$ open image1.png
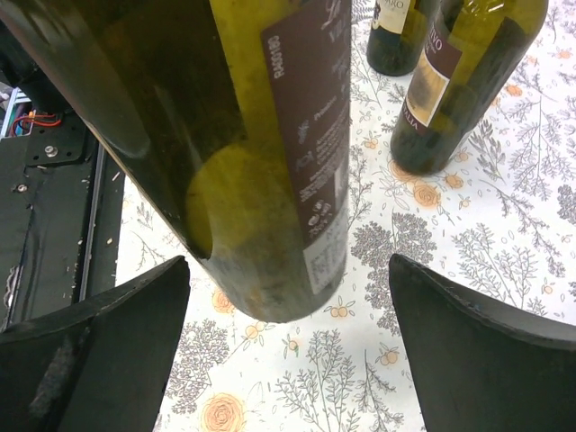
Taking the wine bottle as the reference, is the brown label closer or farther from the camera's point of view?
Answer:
closer
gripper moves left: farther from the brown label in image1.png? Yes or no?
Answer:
yes
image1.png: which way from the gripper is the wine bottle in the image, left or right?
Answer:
right
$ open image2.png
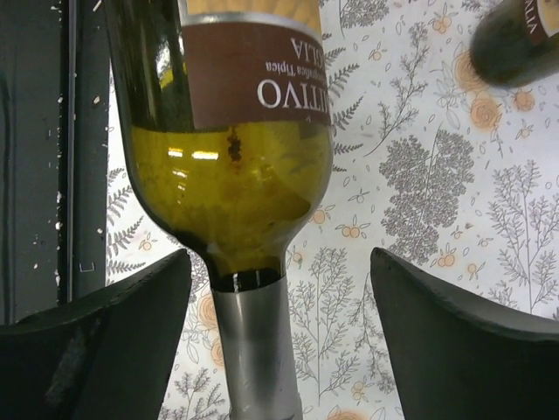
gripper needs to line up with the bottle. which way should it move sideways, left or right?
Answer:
left
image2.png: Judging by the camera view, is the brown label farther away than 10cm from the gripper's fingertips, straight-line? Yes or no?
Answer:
no
